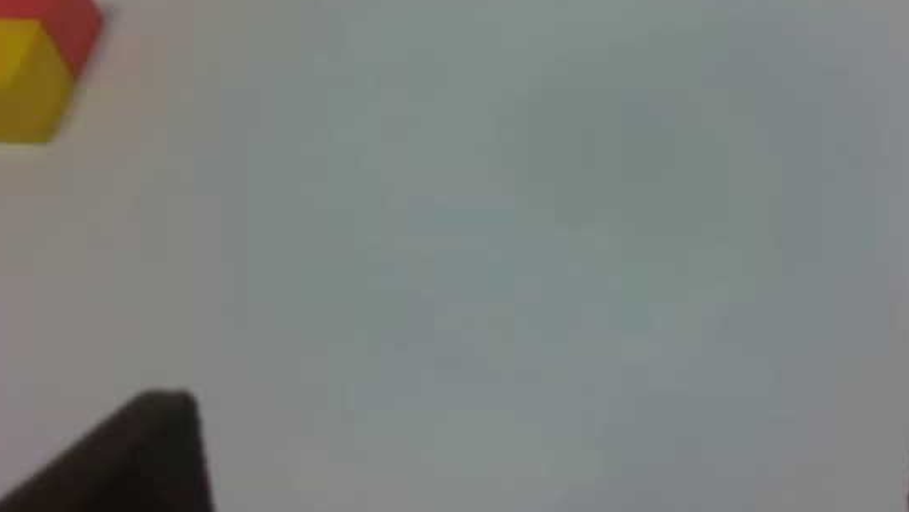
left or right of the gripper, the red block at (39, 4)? Left
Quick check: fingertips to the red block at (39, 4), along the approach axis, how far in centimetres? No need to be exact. 36 cm
